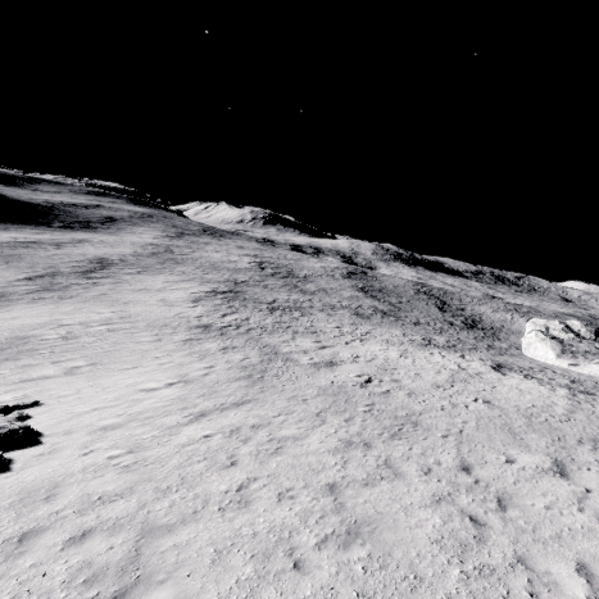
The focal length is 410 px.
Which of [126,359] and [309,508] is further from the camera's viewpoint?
[126,359]

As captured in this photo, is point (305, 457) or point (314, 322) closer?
point (305, 457)

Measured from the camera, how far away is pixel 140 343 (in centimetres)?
2790

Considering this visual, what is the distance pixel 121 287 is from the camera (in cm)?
4878

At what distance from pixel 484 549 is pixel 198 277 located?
57538mm

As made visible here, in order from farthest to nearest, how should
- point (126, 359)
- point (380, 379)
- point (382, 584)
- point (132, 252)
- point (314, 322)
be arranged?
point (132, 252)
point (314, 322)
point (126, 359)
point (380, 379)
point (382, 584)

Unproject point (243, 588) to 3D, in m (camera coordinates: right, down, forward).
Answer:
(-0.90, 4.64, 6.38)

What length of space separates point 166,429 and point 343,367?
12.8 metres

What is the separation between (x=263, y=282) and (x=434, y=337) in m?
29.7

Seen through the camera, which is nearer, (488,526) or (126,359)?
(488,526)

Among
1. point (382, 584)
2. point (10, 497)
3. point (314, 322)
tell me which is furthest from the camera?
point (314, 322)

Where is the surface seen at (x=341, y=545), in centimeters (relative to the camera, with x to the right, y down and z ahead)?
(80, 462, 743)

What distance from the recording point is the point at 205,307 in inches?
1733

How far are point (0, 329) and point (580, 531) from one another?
3567cm

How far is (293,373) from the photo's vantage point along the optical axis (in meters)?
21.4

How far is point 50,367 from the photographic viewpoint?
21770 mm

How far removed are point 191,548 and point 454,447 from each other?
8651 millimetres

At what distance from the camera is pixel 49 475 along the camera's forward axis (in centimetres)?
1011

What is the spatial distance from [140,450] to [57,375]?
11.6 m

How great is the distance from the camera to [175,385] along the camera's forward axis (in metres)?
18.5

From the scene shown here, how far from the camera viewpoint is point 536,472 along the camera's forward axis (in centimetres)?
1112

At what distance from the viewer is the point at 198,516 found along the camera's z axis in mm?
8293

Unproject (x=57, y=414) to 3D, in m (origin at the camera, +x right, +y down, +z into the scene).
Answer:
(-8.66, 4.18, 14.73)
